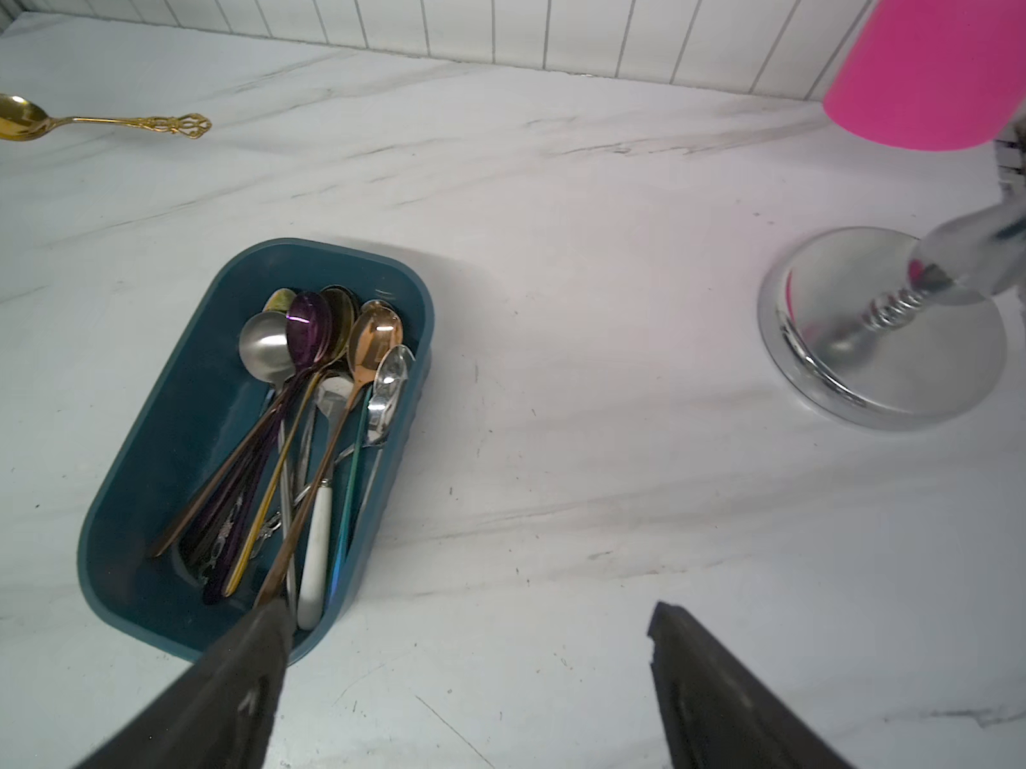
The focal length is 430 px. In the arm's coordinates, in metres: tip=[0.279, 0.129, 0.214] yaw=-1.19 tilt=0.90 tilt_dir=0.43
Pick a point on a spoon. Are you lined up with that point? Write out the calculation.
Spoon: pixel (379, 327)
Where the gripper would land if it went straight down: (487, 610)
Offset right in the image ≈ -0.078 m
Offset up in the image ≈ 0.174 m
Image right, in the arm's axes = (cos(yaw), sin(yaw)) = (cos(-1.19), sin(-1.19)) = (0.372, -0.928)
Image up, in the arm's axes = (-sin(yaw), cos(yaw)) = (0.928, 0.372)
Move = offset right · image right + offset up · image up = -0.078 · (0.372, -0.928) + 0.174 · (0.928, 0.372) = (0.132, 0.137) m
Goal = tip + move = (0.279, 0.129) + (0.132, 0.137) = (0.411, 0.266) m
Distance to move = √(0.132² + 0.137²) = 0.190 m
Lined up (within 0.02 m)? 0.190 ≥ 0.02, so no
